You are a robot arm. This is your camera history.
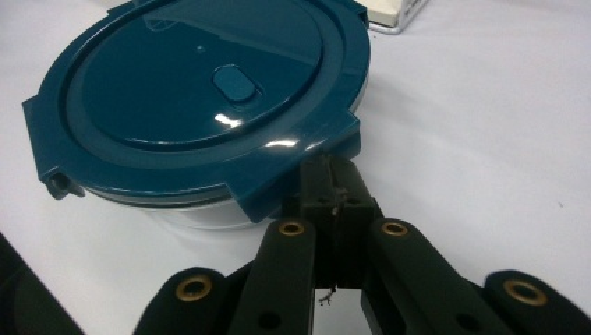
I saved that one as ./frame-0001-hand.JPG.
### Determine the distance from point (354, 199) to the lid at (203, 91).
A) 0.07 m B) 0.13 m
A

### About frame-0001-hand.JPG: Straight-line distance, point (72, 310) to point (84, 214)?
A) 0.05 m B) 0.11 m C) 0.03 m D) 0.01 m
A

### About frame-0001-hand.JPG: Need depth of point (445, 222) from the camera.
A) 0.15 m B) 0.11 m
A

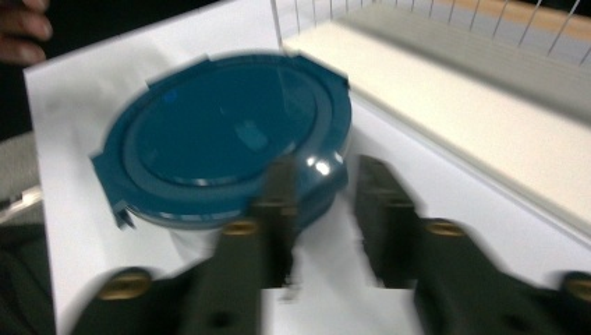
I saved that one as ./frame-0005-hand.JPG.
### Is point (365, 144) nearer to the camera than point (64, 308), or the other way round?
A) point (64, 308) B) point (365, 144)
A

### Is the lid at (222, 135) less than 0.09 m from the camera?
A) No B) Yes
A

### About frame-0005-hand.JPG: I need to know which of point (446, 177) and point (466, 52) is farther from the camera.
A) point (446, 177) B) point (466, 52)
B

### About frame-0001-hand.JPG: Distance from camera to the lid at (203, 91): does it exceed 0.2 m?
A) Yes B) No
B

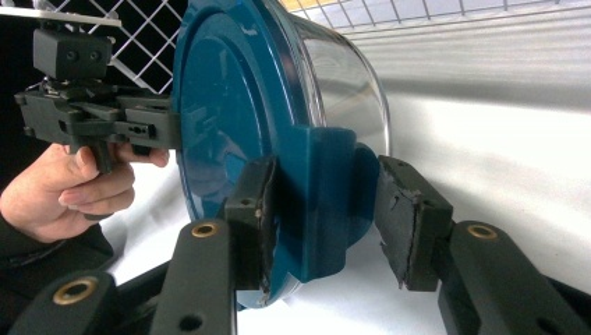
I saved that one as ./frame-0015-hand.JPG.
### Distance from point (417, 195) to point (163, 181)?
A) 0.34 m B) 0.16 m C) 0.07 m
A

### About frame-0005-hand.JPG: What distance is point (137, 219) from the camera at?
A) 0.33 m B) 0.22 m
B

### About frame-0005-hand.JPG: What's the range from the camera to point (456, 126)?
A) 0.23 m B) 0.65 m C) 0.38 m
A

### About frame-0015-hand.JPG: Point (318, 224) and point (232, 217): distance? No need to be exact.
0.03 m

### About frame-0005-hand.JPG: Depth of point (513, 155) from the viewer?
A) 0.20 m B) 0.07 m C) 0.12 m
A

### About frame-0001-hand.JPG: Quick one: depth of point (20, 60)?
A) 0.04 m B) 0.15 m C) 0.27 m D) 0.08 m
C

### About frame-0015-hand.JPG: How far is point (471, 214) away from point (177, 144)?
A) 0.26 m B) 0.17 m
B

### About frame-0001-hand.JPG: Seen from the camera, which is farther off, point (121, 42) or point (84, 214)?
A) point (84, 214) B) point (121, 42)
A

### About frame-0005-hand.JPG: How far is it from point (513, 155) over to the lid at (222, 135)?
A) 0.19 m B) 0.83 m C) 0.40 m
A

